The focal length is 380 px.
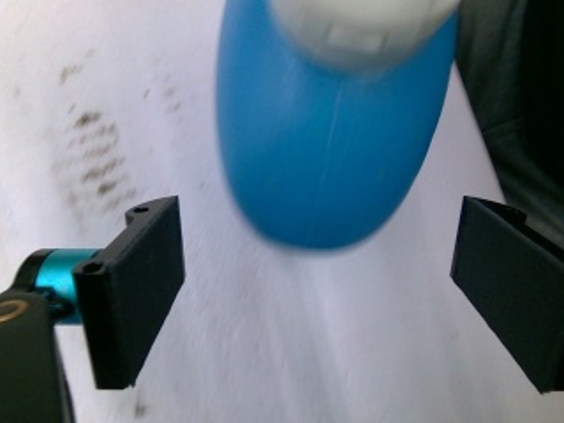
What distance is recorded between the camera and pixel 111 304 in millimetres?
70

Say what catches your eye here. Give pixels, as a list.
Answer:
- bottle (326, 133)

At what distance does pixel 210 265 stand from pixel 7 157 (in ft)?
0.47

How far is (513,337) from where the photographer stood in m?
0.08

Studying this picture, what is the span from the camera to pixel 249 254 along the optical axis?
0.23 m

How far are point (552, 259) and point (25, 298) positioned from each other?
0.324 feet

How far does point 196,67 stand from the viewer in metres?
0.25

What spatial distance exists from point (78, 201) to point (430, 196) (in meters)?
0.22

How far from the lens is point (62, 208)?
0.23m

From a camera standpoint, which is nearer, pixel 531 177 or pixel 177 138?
pixel 177 138

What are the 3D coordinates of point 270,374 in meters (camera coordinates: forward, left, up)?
(0.226, 0.007, -0.097)

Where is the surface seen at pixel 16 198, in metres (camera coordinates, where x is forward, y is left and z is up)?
(0.233, 0.163, 0.008)

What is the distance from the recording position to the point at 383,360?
0.753 feet

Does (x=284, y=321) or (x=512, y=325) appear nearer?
(x=512, y=325)

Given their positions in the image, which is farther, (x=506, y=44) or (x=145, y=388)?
(x=506, y=44)

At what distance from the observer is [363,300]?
0.766ft

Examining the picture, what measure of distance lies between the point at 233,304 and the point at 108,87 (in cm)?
15.8

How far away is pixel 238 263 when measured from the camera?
23.3 centimetres
